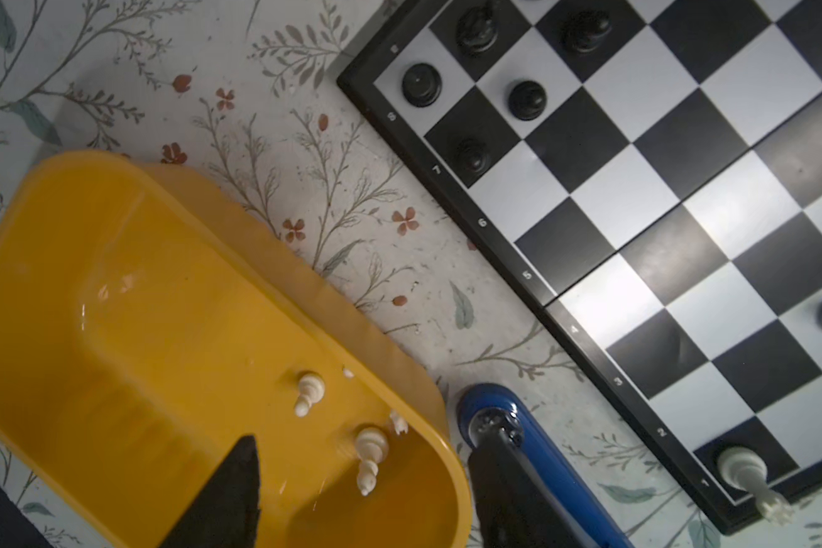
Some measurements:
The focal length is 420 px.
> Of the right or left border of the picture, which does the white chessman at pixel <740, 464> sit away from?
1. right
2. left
2
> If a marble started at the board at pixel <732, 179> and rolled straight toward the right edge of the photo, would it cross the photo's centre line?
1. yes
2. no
2
